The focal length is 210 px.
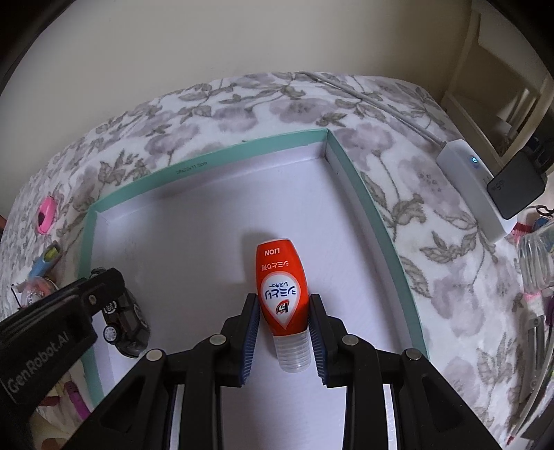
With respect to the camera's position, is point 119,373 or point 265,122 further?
point 265,122

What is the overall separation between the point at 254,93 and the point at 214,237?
0.210m

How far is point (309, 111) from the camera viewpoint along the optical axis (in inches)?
8.13

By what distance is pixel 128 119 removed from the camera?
0.246 meters

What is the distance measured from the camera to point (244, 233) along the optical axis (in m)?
0.151

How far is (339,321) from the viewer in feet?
0.307

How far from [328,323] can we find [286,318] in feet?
0.080

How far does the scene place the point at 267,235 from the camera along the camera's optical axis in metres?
0.149

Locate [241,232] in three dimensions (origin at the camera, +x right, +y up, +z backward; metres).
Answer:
(-0.028, 0.008, -0.151)

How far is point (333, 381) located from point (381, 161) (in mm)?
187

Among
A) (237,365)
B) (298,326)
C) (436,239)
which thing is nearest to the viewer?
(237,365)

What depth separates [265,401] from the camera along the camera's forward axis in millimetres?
107

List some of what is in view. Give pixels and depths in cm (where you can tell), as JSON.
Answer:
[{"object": "white power strip", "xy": [474, 187]}, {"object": "red bottle", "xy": [282, 284], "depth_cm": 10.8}, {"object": "car", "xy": [128, 322], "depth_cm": 10.5}, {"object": "black adapter", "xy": [516, 187]}]

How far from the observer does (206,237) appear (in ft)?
0.497

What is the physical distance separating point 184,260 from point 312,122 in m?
0.185

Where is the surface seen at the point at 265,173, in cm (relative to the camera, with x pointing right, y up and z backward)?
(-1.3, 5.8, -17.1)

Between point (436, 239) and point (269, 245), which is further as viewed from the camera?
point (436, 239)

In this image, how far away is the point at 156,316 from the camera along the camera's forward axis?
0.427 feet
